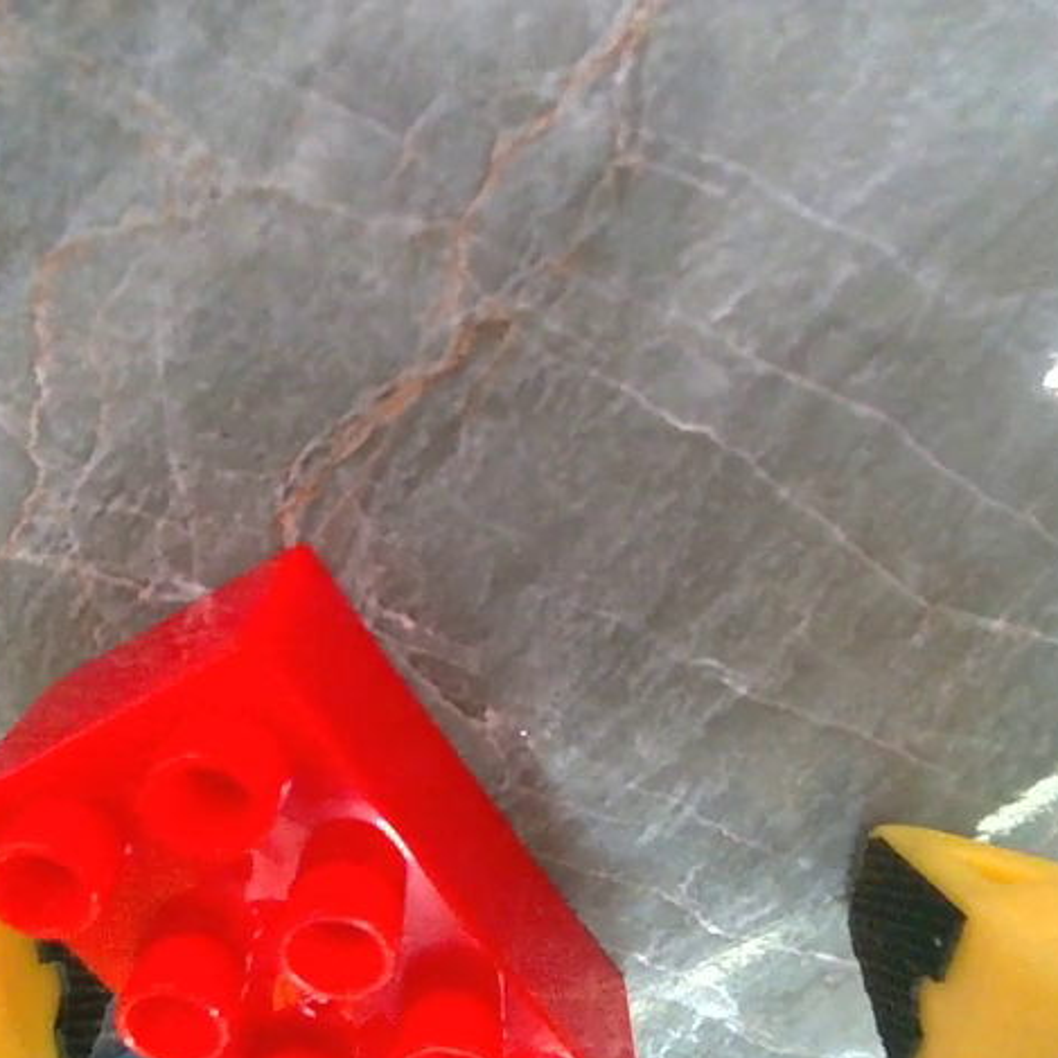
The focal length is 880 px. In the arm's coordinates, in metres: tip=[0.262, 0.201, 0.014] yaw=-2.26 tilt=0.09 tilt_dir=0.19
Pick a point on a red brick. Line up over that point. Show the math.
Red brick: at (296, 858)
Spot straight below the gripper: (488, 865)
Offset right in the image ≈ -0.014 m
Offset up in the image ≈ 0.018 m
Image right, in the arm's axes = (cos(yaw), sin(yaw)) = (cos(-2.26), sin(-2.26)) = (-0.636, -0.772)
Image up, in the arm's axes = (-sin(yaw), cos(yaw)) = (0.772, -0.636)
Move = offset right · image right + offset up · image up = -0.014 · (-0.636, -0.772) + 0.018 · (0.772, -0.636) = (0.023, -0.001) m
Goal = tip + move = (0.262, 0.201) + (0.023, -0.001) = (0.285, 0.200) m
Distance to move = √(0.023² + (-0.001)²) = 0.023 m
Already lined up (within 0.02 m)? 0.023 ≥ 0.02, so no
